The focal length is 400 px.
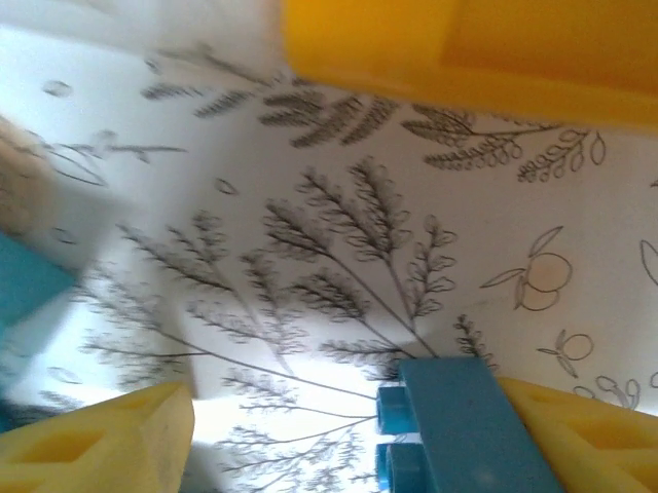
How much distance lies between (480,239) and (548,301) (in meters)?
0.02

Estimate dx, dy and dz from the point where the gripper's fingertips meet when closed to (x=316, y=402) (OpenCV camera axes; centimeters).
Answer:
(-0.5, 0.2, 0.4)

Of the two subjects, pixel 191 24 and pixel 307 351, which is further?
pixel 307 351

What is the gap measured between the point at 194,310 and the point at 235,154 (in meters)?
0.04

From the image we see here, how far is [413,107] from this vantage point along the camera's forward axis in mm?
74

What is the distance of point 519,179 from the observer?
0.08 meters

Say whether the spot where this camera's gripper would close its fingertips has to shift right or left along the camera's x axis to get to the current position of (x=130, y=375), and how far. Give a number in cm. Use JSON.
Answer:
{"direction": "left", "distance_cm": 5.0}

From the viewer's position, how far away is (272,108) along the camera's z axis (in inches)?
2.95

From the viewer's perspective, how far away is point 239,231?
0.08 metres

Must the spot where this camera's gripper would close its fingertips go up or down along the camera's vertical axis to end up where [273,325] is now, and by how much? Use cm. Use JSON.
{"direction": "up", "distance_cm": 1.8}

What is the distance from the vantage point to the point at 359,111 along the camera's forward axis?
7.5 centimetres

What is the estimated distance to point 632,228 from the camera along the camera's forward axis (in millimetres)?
80

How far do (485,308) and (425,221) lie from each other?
0.96 inches

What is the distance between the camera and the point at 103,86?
7.5 cm

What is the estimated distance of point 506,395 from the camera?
0.08 metres

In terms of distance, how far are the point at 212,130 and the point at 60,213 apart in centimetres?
3.8

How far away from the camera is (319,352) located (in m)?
0.09

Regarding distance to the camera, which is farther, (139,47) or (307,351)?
(307,351)

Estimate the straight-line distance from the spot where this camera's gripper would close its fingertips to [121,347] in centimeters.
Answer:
5.2

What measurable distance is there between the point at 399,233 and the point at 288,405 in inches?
1.99

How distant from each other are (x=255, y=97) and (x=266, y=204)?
0.02 metres

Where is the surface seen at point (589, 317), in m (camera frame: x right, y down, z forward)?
(0.056, 0.016, 0.087)

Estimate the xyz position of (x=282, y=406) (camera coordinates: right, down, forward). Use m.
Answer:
(-0.012, 0.039, 0.098)

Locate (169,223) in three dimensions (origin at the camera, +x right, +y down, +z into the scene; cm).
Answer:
(-3.4, -0.5, 8.3)
